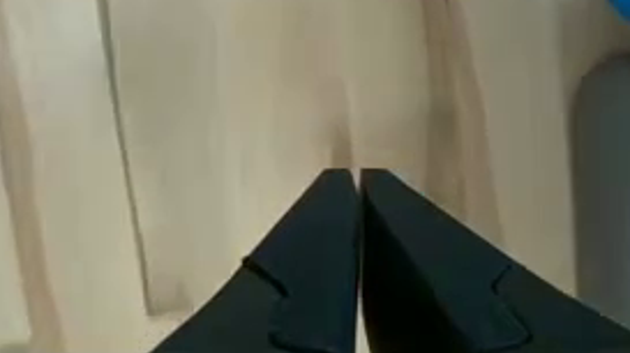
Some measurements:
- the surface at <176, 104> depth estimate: 28 centimeters
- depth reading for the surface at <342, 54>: 29 centimeters
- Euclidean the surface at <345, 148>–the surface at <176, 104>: 7 centimeters
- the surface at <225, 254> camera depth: 30 centimeters
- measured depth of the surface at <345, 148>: 29 centimeters
